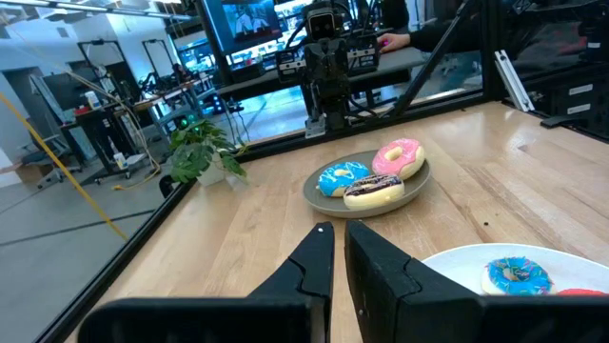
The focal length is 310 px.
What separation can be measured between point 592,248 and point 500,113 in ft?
1.347

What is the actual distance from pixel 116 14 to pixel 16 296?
12.160ft

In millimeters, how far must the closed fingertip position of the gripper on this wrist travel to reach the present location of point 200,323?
78

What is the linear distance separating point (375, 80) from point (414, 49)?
21.6 cm

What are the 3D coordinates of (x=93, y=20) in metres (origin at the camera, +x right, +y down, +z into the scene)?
(-2.844, -2.051, 4.062)

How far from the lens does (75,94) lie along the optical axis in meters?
3.886

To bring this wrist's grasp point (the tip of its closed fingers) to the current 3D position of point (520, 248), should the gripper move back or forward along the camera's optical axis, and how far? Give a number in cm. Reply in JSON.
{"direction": "forward", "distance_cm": 16.2}

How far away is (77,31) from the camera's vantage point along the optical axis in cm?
401.8

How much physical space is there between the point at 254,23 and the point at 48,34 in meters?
4.202

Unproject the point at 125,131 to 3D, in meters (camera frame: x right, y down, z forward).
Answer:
(-2.406, -0.562, 4.046)

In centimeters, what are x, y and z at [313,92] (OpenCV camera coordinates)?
(1.5, -18.9, 71.3)

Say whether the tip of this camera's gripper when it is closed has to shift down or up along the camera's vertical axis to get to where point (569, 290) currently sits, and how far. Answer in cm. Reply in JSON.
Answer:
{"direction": "down", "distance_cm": 6.7}

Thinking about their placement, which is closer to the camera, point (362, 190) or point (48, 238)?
point (362, 190)

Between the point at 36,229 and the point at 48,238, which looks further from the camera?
the point at 36,229

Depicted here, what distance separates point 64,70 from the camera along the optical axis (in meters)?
3.856

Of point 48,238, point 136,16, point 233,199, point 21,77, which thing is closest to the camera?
point 233,199

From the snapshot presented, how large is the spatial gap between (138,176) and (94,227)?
111.8 centimetres

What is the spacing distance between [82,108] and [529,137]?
4.672 m

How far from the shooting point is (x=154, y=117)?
13.055 ft

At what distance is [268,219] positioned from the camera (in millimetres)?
493

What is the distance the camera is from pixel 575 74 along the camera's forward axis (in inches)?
26.66

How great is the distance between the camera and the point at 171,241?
1.698 ft

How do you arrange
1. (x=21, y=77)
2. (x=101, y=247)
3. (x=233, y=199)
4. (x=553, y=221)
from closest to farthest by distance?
1. (x=553, y=221)
2. (x=233, y=199)
3. (x=101, y=247)
4. (x=21, y=77)

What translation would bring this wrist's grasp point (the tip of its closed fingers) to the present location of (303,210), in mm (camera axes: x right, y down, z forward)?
(-16, 37, 378)

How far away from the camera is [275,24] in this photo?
4.375ft

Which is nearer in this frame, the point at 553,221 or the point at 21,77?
the point at 553,221

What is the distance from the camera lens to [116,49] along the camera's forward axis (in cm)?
415.3
